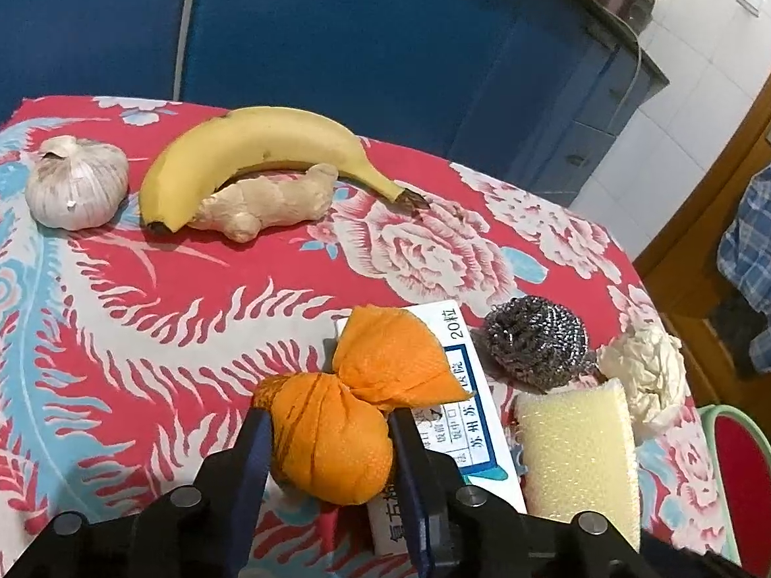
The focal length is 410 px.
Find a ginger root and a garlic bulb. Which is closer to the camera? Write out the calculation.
Ginger root: pixel (244, 207), depth ≈ 18.1 cm
Garlic bulb: pixel (76, 186), depth ≈ 14.8 cm
Comparison: 14.8 < 18.1
Answer: garlic bulb
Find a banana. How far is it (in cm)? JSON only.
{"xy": [241, 142], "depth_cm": 20.0}
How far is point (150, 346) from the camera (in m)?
0.147
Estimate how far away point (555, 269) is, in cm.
26.3
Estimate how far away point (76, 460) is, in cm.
11.2
